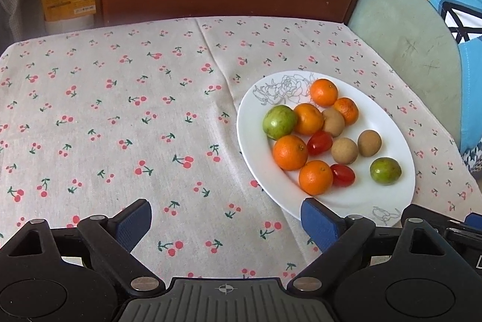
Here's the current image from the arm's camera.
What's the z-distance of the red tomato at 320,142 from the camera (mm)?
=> 250 millimetres
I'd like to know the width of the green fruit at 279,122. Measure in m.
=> 0.032 metres
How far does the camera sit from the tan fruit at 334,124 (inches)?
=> 10.3 inches
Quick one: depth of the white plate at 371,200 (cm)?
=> 23.2 centimetres
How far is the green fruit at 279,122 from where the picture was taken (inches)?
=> 9.5 inches
